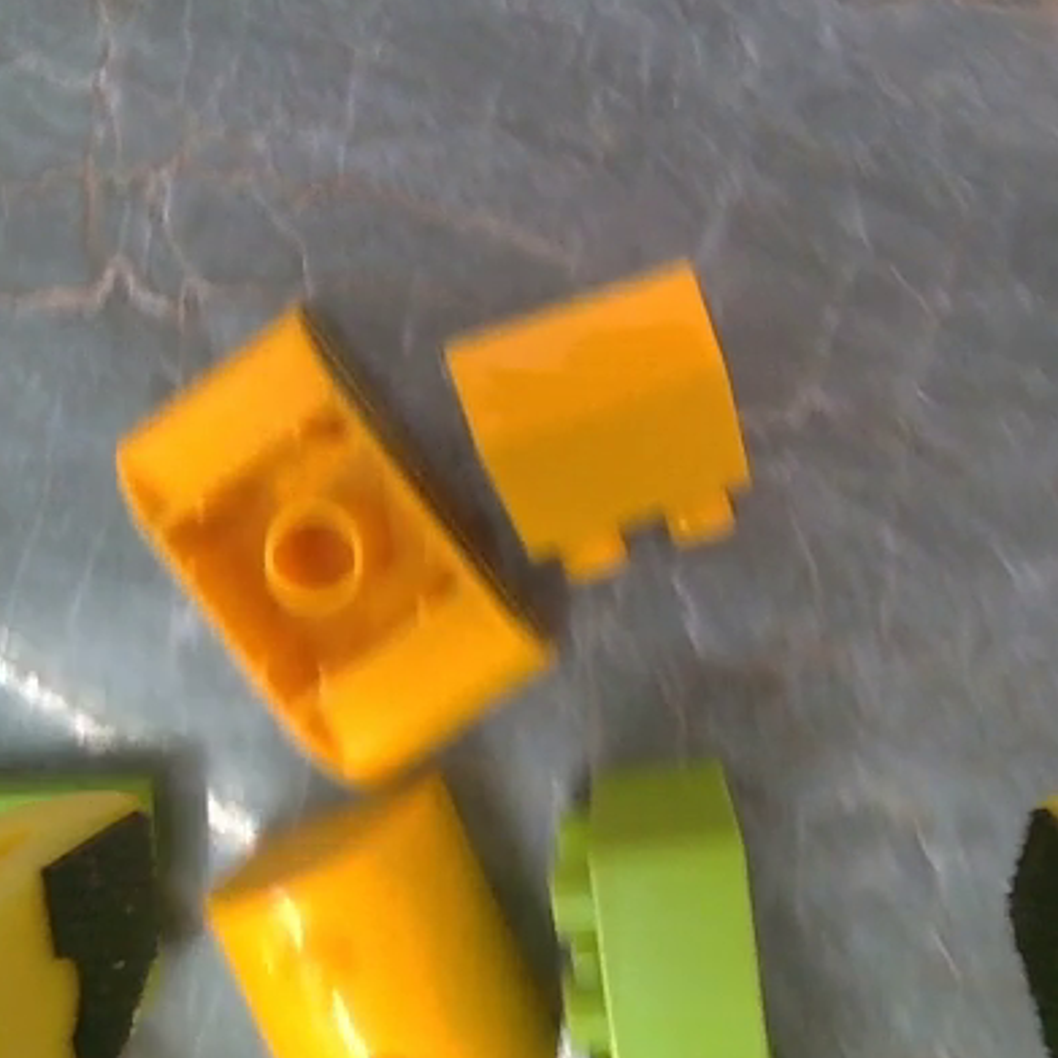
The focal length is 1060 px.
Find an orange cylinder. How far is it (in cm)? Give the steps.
Location: (363, 934)
Endpoints: (264, 1033), (505, 923)
Apparent size = sqrt((505 - 264)^2 + (1033 - 923)^2) = 265 px
Actual size ≈ 3.4 cm
Distance = focal length * actual size / apparent size = 1060 * 3.4 / 265 = 13.6 cm
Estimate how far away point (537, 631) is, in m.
0.159
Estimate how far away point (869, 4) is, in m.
0.156
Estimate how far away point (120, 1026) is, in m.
0.087
